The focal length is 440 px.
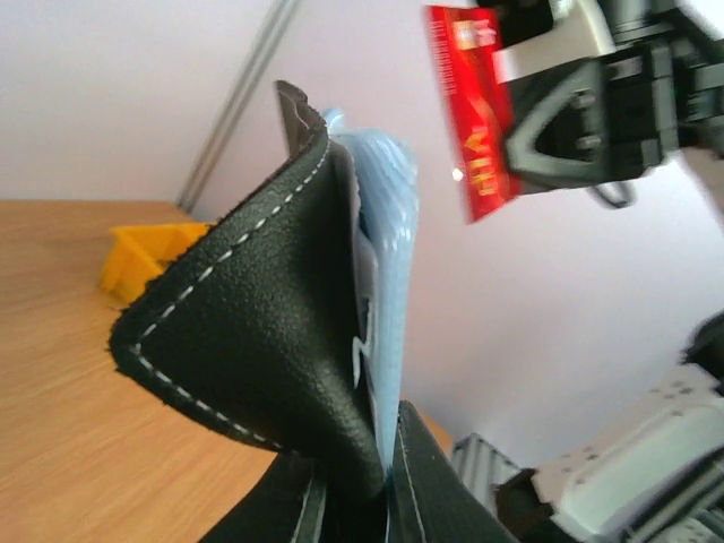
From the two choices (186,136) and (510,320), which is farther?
(186,136)

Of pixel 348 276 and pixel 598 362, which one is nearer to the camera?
pixel 348 276

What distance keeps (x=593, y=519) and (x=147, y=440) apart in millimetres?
433

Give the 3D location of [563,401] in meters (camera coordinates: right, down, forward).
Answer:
(0.346, 0.224, 0.741)

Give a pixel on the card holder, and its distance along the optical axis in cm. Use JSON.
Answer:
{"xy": [273, 341], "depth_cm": 6.1}

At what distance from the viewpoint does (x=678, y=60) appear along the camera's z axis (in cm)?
27.4

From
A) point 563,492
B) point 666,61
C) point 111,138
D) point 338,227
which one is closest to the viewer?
point 338,227

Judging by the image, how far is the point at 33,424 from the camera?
0.376m

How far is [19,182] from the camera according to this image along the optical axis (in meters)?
0.607

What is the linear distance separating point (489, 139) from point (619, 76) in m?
0.100

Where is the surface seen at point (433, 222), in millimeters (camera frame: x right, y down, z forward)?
(131, -80, 769)

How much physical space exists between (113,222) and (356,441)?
758mm

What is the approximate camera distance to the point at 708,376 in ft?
1.286

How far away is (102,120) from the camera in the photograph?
64.7 cm

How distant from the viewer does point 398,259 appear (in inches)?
2.70

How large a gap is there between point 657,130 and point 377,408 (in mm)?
240

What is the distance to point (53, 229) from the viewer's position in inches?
23.92

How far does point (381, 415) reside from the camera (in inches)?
2.81

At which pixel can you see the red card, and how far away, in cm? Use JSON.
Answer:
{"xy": [470, 113], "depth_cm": 18.3}
